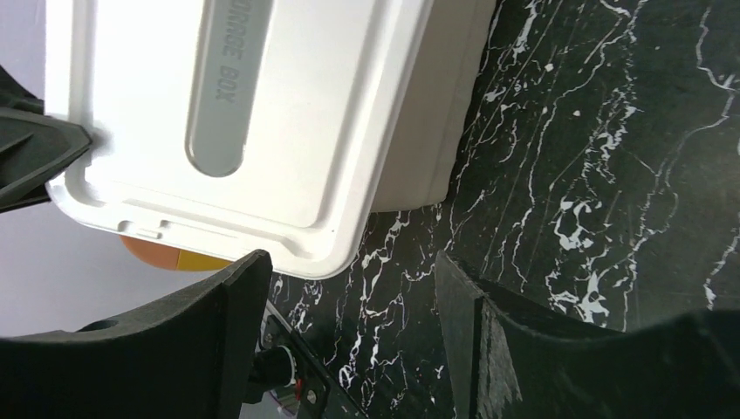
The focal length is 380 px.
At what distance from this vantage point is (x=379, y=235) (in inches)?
18.67

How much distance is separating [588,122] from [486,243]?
5.31 inches

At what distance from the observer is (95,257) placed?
0.67 metres

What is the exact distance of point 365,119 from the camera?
242mm

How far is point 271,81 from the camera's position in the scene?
237mm

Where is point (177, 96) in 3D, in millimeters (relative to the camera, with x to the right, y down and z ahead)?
(-122, -74, 238)

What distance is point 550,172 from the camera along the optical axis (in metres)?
0.32

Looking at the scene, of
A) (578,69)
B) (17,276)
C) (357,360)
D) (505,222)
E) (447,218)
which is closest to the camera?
(578,69)

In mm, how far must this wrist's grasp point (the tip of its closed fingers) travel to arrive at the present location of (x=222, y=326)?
60

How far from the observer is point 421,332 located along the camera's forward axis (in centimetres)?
42.0

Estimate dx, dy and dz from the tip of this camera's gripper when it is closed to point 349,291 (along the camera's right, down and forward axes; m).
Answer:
(-0.021, 0.090, 0.368)

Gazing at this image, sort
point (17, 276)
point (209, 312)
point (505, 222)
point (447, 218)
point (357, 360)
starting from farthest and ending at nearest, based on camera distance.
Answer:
point (17, 276) → point (357, 360) → point (447, 218) → point (505, 222) → point (209, 312)

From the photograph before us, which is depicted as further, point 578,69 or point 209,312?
point 578,69

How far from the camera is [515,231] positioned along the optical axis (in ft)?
1.11

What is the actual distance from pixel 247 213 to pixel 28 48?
1.678ft

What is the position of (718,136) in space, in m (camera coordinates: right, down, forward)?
(0.221, -0.049, 0.238)

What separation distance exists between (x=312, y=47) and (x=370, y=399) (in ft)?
1.40

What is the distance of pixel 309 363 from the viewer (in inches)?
23.03

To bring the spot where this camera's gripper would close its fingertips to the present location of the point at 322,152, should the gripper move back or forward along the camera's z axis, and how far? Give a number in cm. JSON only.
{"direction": "forward", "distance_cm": 9.8}

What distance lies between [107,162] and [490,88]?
1.053 ft

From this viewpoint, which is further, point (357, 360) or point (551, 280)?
point (357, 360)

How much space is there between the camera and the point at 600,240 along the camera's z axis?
11.32 inches

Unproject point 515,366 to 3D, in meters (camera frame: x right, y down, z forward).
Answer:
(0.027, 0.028, 0.069)

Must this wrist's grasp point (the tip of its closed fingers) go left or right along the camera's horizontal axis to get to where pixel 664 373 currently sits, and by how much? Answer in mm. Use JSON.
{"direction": "right", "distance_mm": 39}

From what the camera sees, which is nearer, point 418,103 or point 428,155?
point 418,103

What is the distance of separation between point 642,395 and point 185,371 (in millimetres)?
81

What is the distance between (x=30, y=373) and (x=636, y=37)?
357 millimetres
